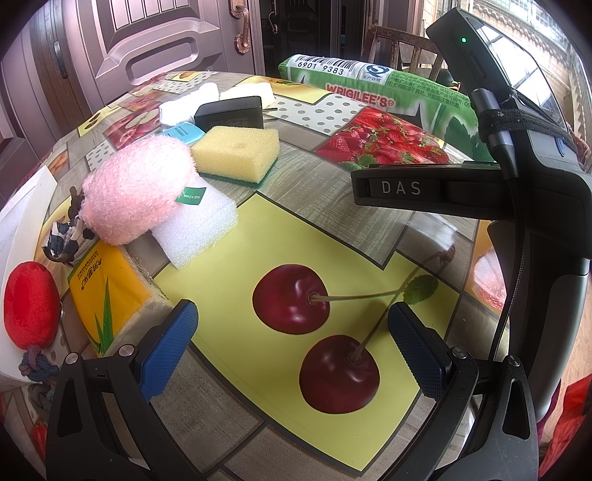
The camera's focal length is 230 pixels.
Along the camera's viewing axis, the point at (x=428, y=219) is 0.14 meters out.
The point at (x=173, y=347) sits 0.08 meters from the camera.
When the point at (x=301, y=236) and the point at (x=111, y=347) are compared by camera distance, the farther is the point at (x=301, y=236).
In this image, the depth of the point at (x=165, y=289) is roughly 0.12 meters.
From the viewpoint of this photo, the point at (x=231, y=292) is 0.12 meters away.
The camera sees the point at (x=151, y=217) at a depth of 0.10 meters.
